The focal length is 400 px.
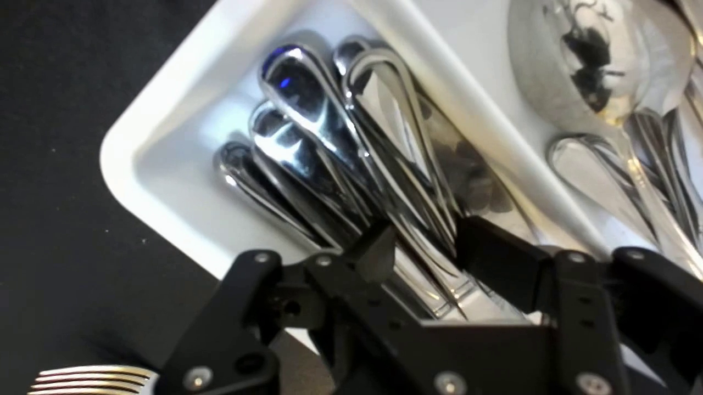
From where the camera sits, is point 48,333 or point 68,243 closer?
point 68,243

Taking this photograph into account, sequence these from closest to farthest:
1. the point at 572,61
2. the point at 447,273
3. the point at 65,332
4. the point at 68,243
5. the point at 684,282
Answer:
1. the point at 684,282
2. the point at 572,61
3. the point at 447,273
4. the point at 68,243
5. the point at 65,332

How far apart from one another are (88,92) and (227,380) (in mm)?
137

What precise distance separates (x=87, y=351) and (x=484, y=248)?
8.24 inches

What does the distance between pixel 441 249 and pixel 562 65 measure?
0.079 m

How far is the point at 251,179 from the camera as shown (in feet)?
0.509

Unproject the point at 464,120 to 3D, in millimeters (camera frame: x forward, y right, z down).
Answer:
(149, 41, -29)

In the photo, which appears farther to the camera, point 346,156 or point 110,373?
point 110,373

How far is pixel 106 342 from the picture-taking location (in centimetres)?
20.9

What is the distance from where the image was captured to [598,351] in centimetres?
7.5

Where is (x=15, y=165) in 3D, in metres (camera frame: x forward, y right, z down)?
(0.171, -0.144, -0.014)

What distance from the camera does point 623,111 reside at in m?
0.143

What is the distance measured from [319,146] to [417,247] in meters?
0.055

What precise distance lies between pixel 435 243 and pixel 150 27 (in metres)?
0.135

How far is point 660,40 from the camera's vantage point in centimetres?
13.7

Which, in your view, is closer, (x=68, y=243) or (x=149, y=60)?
(x=149, y=60)

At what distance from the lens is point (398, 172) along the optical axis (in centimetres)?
15.1

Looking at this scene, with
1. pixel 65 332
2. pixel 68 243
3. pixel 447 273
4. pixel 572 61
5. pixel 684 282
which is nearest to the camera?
pixel 684 282

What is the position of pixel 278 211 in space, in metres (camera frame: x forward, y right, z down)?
(0.160, -0.030, 0.005)

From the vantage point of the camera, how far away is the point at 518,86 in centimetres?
14.8

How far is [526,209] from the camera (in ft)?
0.533

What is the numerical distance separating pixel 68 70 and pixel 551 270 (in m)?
0.186

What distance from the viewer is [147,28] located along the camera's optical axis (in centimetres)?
14.9
